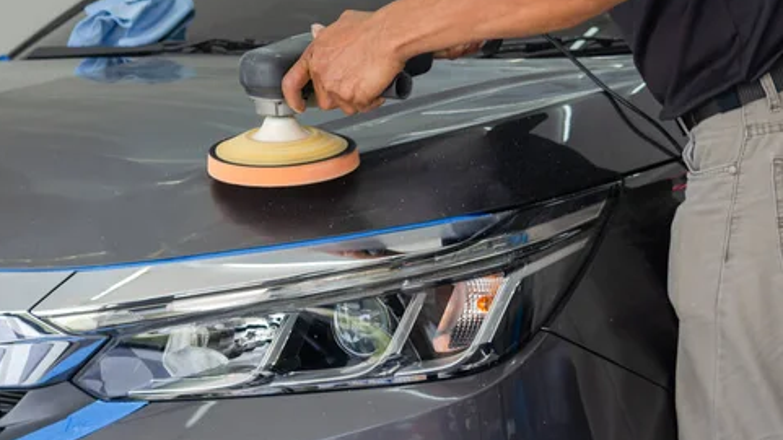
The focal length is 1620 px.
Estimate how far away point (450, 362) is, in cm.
178.3
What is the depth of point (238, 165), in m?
1.947
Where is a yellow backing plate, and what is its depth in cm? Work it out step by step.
Location: (280, 149)
Opposite edges: (217, 154), (347, 145)
Apparent size = √((347 − 217)² + (154 − 145)²) = 130 px
Physical size ≈ 15.8 cm
Distance = focal length × physical size / apparent size = 1620 × 15.8 / 130 = 196.9 cm
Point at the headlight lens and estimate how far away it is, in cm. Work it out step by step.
Location: (354, 316)
Opposite edges: (75, 380), (578, 268)
Apparent size = √((578 − 75)² + (380 − 268)²) = 515 px
Physical size ≈ 57.2 cm
Distance = focal length × physical size / apparent size = 1620 × 57.2 / 515 = 179.9 cm
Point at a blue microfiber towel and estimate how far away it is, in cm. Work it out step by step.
Location: (134, 17)
Opposite edges: (70, 35), (192, 2)
Apparent size = √((192 − 70)² + (35 − 2)²) = 126 px
Physical size ≈ 22.5 cm
Distance = focal length × physical size / apparent size = 1620 × 22.5 / 126 = 289.3 cm
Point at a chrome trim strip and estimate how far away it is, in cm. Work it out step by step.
Location: (303, 272)
Opposite edges: (34, 312), (601, 209)
Apparent size = √((601 − 34)² + (312 − 209)²) = 576 px
Physical size ≈ 63.5 cm
Distance = focal length × physical size / apparent size = 1620 × 63.5 / 576 = 178.6 cm
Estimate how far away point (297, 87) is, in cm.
193.3
